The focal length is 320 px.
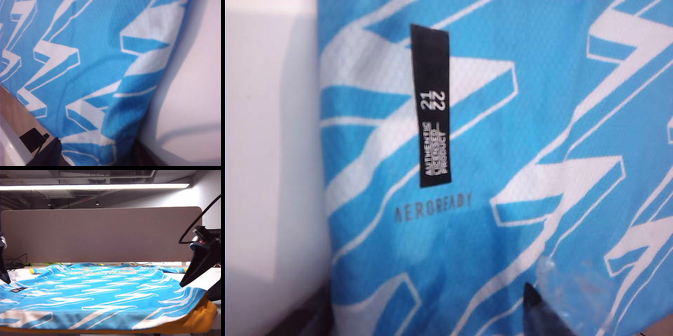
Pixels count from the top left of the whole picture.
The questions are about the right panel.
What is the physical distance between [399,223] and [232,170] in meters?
0.048

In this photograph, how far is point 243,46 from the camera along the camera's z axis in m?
0.081

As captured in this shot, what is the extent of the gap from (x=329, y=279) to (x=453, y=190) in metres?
0.049

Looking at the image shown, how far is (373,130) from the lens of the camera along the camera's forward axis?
93 millimetres

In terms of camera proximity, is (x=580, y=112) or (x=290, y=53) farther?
(x=580, y=112)

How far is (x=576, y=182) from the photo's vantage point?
0.486 feet

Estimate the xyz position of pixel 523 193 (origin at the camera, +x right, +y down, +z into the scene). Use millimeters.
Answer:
(28, 10, 130)

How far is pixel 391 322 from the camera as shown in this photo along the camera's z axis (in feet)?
0.346

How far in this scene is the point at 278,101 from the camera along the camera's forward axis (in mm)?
86

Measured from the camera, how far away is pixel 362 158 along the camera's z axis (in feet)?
0.299

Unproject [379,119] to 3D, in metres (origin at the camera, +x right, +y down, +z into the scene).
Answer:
(-0.022, -0.015, 0.093)

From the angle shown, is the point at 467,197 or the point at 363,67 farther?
the point at 467,197

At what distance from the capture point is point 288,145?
0.292 feet

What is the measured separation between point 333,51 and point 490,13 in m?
0.056

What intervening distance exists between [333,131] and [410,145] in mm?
25

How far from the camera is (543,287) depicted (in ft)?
0.489

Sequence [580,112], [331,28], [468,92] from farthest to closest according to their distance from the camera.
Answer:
[580,112]
[468,92]
[331,28]
